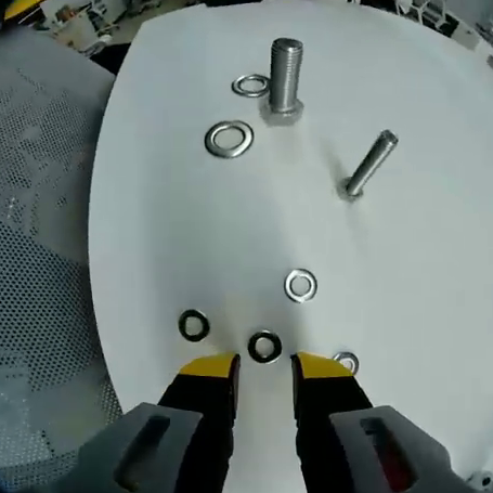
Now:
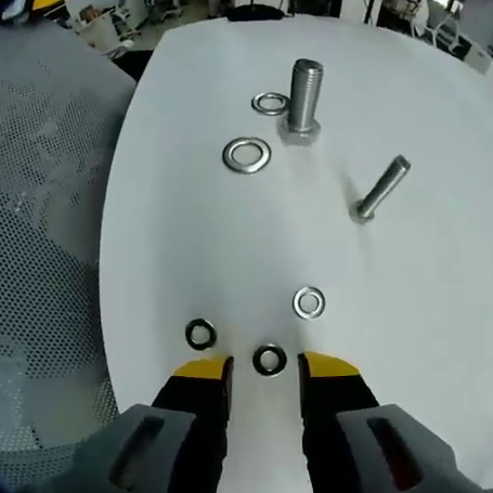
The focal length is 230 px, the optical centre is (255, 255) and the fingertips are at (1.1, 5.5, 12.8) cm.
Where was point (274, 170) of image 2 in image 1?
[258, 152]
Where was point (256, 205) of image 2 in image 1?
[241, 189]
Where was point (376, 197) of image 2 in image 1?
[364, 173]
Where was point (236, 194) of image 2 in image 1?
[221, 180]
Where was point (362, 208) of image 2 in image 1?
[350, 186]
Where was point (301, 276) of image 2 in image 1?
[291, 259]
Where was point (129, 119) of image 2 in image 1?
[109, 113]
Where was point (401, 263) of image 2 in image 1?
[392, 240]
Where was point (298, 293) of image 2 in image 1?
[289, 276]
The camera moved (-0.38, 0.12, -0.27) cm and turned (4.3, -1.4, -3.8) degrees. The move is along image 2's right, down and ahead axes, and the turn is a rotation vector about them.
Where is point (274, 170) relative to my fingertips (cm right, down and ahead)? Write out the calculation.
In image 1: (258, 152)
Lens distortion: small
With the camera's turn undone = (258, 152) rotated by (-4.3, 1.4, 3.8) degrees = (270, 173)
Shift in x = 270 - 274 = -4 px, too small to triangulate
Estimated depth ~ 15.8 cm
Right of the camera ~ 1.4 cm
Down from the camera ~ -6.1 cm
From the fingertips = (right, down, depth) - fingertips = (1.4, -6.1, 15.8) - (1.1, 5.5, 12.8) = (0.3, -11.6, 3.0) cm
Between the fingers? no
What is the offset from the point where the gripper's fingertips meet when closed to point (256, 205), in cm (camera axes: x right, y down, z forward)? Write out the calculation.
In image 1: (241, 189)
Lens distortion: small
With the camera's turn undone = (241, 189) rotated by (-4.3, 1.4, 3.8) degrees = (251, 207)
Shift in x = 251 - 256 = -5 px, too small to triangulate
Estimated depth ~ 15.1 cm
Right of the camera = (x - centre x) * depth / focal length = (256 - 255) * 15.1 / 230 = 0.1 cm
Down from the camera = (y - centre y) * depth / focal length = (205 - 255) * 15.1 / 230 = -3.3 cm
From the fingertips = (right, down, depth) - fingertips = (0.1, -3.3, 15.1) - (1.1, 5.5, 12.8) = (-1.0, -8.8, 2.3) cm
Between the fingers? no
